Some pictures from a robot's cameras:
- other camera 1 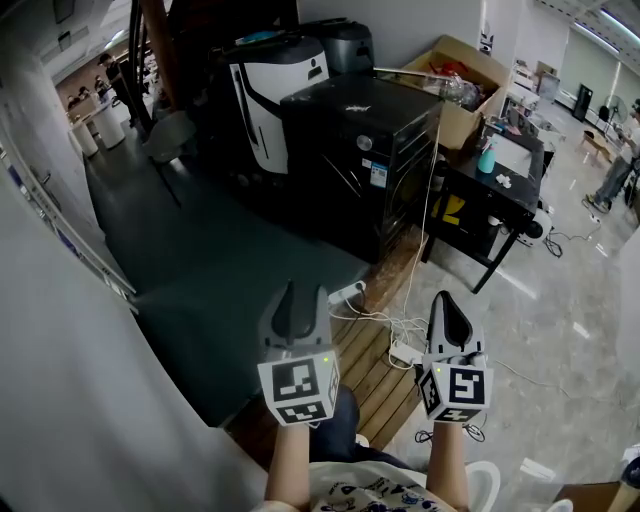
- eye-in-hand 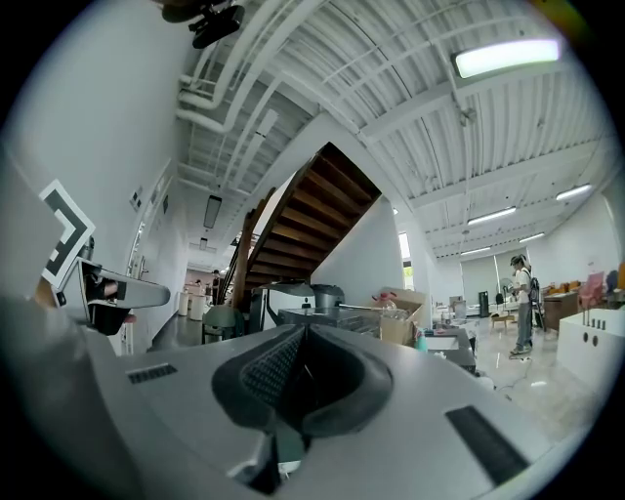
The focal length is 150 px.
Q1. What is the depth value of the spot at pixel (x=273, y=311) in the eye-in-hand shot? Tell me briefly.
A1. The spot at pixel (x=273, y=311) in the eye-in-hand shot sits about 4.4 ft away.

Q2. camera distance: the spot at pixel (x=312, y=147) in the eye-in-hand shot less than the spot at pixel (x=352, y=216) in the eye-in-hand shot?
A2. Yes

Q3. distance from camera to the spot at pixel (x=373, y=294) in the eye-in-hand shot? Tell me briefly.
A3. It's roughly 6.4 ft from the lens.

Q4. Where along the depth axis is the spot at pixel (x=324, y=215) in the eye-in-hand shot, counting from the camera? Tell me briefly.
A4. Looks like 6.7 ft.

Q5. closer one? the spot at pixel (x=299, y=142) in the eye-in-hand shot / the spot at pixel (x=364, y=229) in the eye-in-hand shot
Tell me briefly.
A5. The spot at pixel (x=299, y=142) in the eye-in-hand shot sits closer.

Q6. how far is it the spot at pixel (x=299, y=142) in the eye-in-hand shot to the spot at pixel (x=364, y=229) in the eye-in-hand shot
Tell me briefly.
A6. Around 5.2 ft.

